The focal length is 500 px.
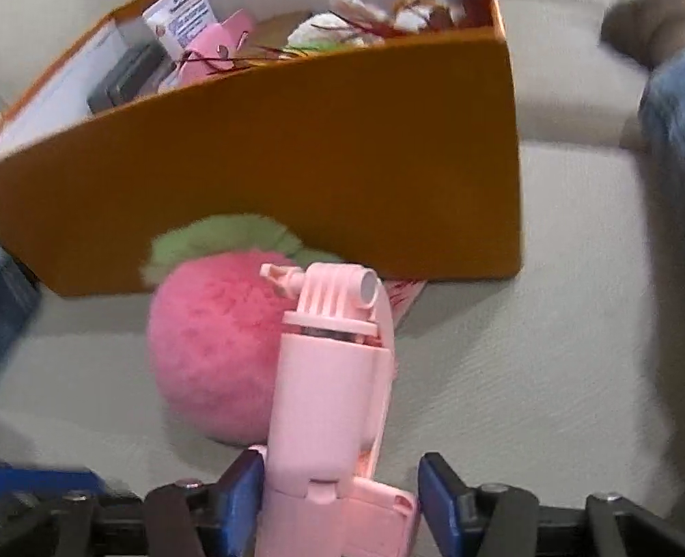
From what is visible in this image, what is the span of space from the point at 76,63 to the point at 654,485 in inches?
17.37

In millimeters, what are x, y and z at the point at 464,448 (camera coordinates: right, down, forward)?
(50, 68, 196)

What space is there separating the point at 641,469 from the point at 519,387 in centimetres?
6.3

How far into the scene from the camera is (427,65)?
0.149 meters

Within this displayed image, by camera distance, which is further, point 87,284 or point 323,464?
point 87,284

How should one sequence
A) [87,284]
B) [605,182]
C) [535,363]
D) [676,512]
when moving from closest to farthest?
[676,512] < [535,363] < [605,182] < [87,284]

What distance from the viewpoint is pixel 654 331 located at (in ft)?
0.643

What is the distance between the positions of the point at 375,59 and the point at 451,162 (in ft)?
0.162

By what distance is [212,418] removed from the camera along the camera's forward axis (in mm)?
191

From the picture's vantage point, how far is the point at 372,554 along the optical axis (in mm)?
116

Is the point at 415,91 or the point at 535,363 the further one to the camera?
the point at 535,363

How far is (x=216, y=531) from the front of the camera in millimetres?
83

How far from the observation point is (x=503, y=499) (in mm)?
87

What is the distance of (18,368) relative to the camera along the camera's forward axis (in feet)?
1.009

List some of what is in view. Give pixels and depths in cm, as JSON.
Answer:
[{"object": "pink selfie stick", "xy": [327, 400], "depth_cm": 11.9}, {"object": "orange box", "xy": [283, 154], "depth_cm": 19.1}]

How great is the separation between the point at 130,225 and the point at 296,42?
138 millimetres

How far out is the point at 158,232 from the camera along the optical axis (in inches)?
9.98

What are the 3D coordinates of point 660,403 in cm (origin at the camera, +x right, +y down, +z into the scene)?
(13.2, 4.7, 17.7)
